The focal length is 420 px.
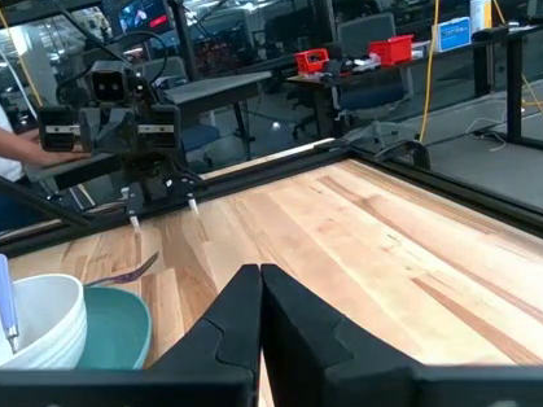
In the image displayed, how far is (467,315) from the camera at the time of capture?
363 mm

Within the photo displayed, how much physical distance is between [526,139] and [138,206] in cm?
343.6

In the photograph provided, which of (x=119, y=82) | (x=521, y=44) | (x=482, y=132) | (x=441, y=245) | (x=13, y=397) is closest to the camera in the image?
(x=13, y=397)

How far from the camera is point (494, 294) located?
0.382 metres

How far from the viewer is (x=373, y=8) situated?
4062 millimetres

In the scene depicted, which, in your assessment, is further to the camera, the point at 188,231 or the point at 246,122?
the point at 246,122

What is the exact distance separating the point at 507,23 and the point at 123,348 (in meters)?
3.356

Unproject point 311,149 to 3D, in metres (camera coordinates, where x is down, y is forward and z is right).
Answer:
(-0.109, 0.880, 0.079)

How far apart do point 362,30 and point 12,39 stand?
114.50 inches

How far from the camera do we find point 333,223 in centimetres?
57.5

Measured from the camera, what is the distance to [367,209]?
1.951 feet

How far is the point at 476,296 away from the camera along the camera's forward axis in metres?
0.383

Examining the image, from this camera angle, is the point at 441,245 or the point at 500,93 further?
the point at 500,93

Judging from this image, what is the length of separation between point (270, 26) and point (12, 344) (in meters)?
4.114

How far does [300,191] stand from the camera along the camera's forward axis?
0.715 m

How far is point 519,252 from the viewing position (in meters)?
0.432

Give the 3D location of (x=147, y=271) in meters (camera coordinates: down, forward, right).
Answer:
(0.091, 0.547, -0.167)

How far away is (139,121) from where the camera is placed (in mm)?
562

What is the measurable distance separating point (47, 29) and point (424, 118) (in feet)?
11.282

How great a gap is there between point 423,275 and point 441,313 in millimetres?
59

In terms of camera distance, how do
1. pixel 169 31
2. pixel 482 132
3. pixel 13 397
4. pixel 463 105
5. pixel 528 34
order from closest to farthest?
pixel 13 397
pixel 169 31
pixel 528 34
pixel 482 132
pixel 463 105

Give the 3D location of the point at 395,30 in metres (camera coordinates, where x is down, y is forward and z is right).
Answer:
(-1.538, 3.914, 1.089)

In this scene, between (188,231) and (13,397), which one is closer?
(13,397)
